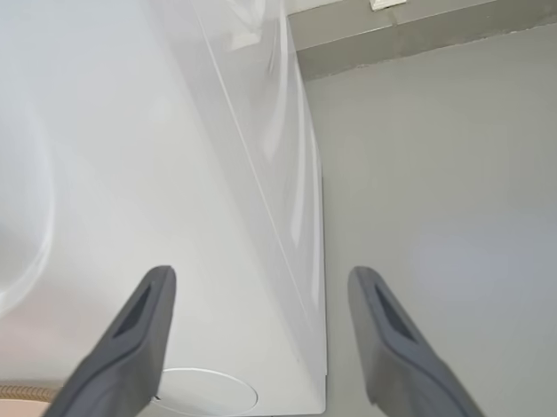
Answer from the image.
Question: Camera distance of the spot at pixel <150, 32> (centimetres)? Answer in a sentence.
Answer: Seen from the camera, the spot at pixel <150, 32> lies at a depth of 15.3 cm.

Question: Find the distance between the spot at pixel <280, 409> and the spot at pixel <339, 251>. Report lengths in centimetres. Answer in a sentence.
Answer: The direct distance between the spot at pixel <280, 409> and the spot at pixel <339, 251> works out to 20.9 cm.

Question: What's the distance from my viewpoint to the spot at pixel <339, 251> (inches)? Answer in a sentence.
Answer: From the lens, the spot at pixel <339, 251> is about 21.0 in away.

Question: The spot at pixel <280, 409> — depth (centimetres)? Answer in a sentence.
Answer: The spot at pixel <280, 409> is at a depth of 37.9 cm.

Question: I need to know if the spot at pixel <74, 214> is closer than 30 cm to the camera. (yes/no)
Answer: Yes.

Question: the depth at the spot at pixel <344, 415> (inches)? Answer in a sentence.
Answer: The distance from the camera to the spot at pixel <344, 415> is 15.3 in.

